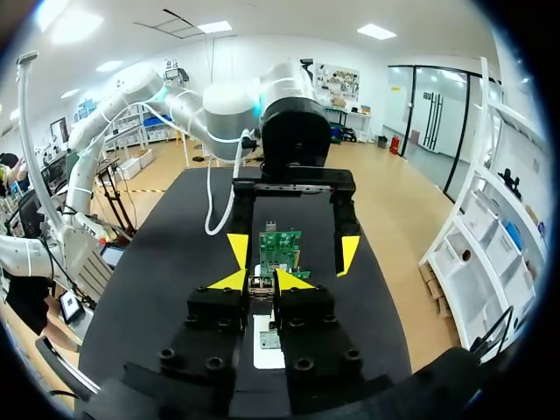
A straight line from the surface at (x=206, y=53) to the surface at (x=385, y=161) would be 4.4 m long.
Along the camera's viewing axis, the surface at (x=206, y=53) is 2.9 m out.
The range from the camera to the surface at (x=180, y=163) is 2.8 m.
